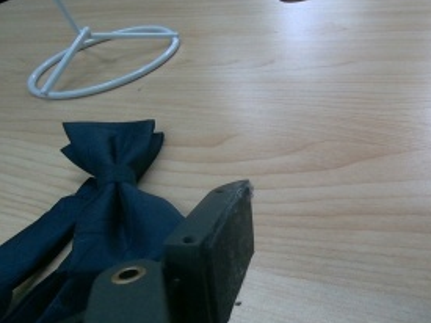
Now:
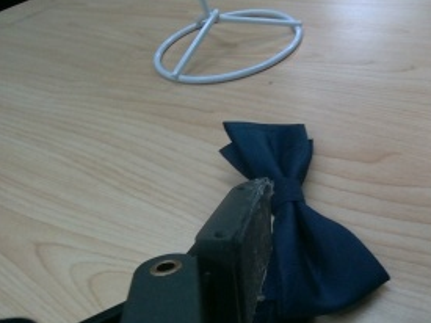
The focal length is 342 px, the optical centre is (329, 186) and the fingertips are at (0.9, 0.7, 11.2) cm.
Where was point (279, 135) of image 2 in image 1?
[125, 131]
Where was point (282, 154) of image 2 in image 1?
[126, 147]
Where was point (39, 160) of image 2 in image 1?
out of view
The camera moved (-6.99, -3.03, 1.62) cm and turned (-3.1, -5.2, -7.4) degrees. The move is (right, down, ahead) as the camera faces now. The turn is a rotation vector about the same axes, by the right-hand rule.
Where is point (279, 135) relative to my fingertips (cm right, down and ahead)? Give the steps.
In image 1: (125, 131)
Lens distortion: small
Corrected for the turn = (125, 131) rotated by (3.1, 5.2, 7.4) degrees = (172, 92)
Shift in x = 172 - 279 = -107 px
Pixels from centre = 172 - 329 = -157 px
Depth = (focal length * move right - pixels from centre * move ahead) / shift = (342 * (-6.99) - (-157) * 1.62) / (-107) = (-2390.58 - (-254.34)) / (-107) = -2136.24 / (-107) = 20.0 cm
Right of the camera = (x - centre x) * depth / focal length = (279 - 329) * 20.0 / 342 = -2.9 cm
Down from the camera = (y - centre y) * depth / focal length = (135 - 186) * 20.0 / 342 = -3.0 cm
Offset = (right, down, depth) - fingertips = (-2.9, -3.0, 20.0) - (0.9, 0.7, 11.2) = (-3.8, -3.7, 8.8) cm
Between the fingers? no
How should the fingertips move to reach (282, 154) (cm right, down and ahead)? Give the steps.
In image 1: (126, 147)
Lens distortion: small
Corrected for the turn = (126, 147) rotated by (3.1, 5.2, 7.4) degrees = (172, 107)
Shift in x = 172 - 282 = -110 px
Pixels from centre = 172 - 329 = -157 px
Depth = (focal length * move right - pixels from centre * move ahead) / shift = (342 * (-6.99) - (-157) * 1.62) / (-110) = (-2390.58 - (-254.34)) / (-110) = -2136.24 / (-110) = 19.4 cm
Right of the camera = (x - centre x) * depth / focal length = (282 - 329) * 19.4 / 342 = -2.7 cm
Down from the camera = (y - centre y) * depth / focal length = (154 - 186) * 19.4 / 342 = -1.8 cm
Offset = (right, down, depth) - fingertips = (-2.7, -1.8, 19.4) - (0.9, 0.7, 11.2) = (-3.6, -2.5, 8.2) cm
Between the fingers? no
